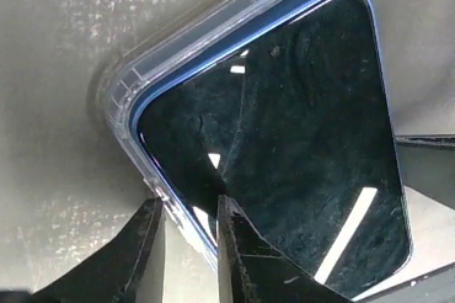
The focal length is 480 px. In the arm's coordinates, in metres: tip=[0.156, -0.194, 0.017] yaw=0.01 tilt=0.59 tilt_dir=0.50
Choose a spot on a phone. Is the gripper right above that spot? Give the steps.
Phone: at (269, 117)
Where the gripper would land: (190, 210)
Error right in the image: about 0.021 m
Error up in the image: about 0.031 m
Image right, in the arm's axes = (cos(yaw), sin(yaw)) = (cos(0.01), sin(0.01)) = (1.000, 0.010)
Image up, in the arm's axes = (-sin(yaw), cos(yaw)) = (-0.010, 1.000)
Move = error right * image right + error up * image up = 0.021 * (1.000, 0.010) + 0.031 * (-0.010, 1.000) = (0.021, 0.031) m
New position = tip + move = (0.156, -0.194) + (0.021, 0.031) = (0.177, -0.163) m
Distance to move = sqrt(0.021^2 + 0.031^2) = 0.037 m
Lined up (within 0.02 m)? 0.037 >= 0.02, so no
